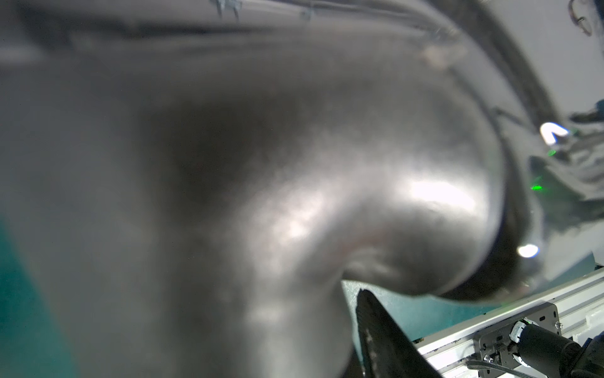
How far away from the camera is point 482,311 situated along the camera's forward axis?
0.358 metres

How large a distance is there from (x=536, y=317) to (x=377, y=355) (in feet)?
1.708

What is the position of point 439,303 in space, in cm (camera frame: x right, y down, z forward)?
(22.4, 17.7, 33.9)

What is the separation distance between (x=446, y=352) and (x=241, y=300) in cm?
33.6

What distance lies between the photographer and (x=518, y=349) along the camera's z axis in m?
0.353

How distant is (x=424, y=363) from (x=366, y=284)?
223mm

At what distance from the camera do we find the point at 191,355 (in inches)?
2.37

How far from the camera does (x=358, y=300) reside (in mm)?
93

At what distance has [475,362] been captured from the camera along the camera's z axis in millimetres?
339

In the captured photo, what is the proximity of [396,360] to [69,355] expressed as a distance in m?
0.318

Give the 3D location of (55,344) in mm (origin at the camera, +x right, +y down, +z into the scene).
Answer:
(-249, 152, 214)

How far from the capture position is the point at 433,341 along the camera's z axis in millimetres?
329

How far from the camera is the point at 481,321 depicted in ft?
1.157

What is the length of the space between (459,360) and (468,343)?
0.029 meters

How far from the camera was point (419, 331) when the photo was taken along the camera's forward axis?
0.326 m

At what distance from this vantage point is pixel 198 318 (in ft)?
0.737

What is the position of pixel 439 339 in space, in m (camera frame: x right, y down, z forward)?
(0.219, 0.226, 0.332)
